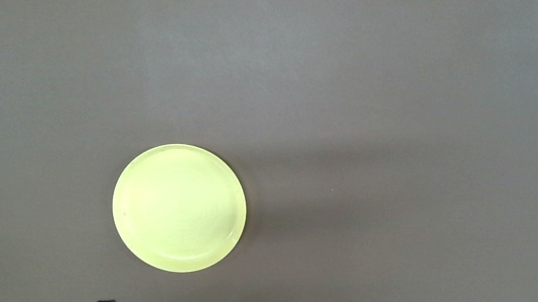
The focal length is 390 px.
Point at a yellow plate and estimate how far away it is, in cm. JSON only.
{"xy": [179, 198], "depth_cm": 55.2}
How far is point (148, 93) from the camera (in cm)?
53.0
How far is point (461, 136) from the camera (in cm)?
54.1
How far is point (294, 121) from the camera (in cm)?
53.7
